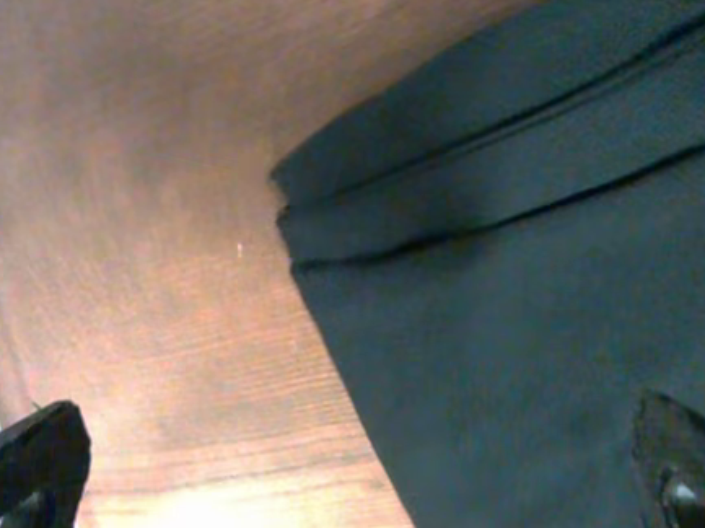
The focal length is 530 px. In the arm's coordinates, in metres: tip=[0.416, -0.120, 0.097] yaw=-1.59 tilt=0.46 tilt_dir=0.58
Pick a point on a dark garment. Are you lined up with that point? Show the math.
Dark garment: at (673, 286)
Going straight down, the gripper lands at: (414, 316)
Gap right in the picture: about 0.084 m
Gap up in the picture: about 0.015 m
Picture right, in the arm's axes = (cos(yaw), sin(yaw)) = (cos(-1.59), sin(-1.59)) = (-0.019, -1.000)
Picture up, in the arm's axes = (-sin(yaw), cos(yaw)) = (1.000, -0.019)
Move = gap right * picture right + gap up * picture up = 0.084 * (-0.019, -1.000) + 0.015 * (1.000, -0.019) = (0.013, -0.084) m
New position = tip + move = (0.416, -0.120) + (0.013, -0.084) = (0.429, -0.204) m
Distance to move = sqrt(0.013^2 + (-0.084)^2) = 0.085 m
Lined up (within 0.02 m)? 0.085 >= 0.02, so no
